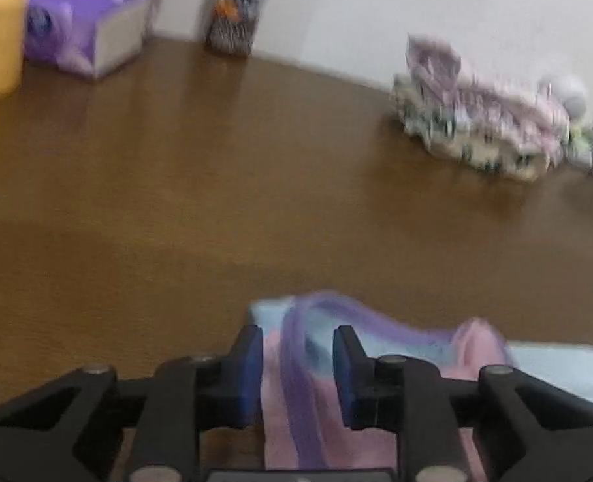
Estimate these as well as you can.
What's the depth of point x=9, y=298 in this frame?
About 185 millimeters from the camera.

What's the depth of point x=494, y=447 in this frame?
About 80 millimeters from the camera.

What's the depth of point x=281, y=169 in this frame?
About 356 millimeters from the camera.

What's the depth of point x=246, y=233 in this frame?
About 278 millimeters from the camera.

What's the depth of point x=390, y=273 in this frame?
About 290 millimeters from the camera.

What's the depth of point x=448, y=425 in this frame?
About 76 millimeters from the camera.

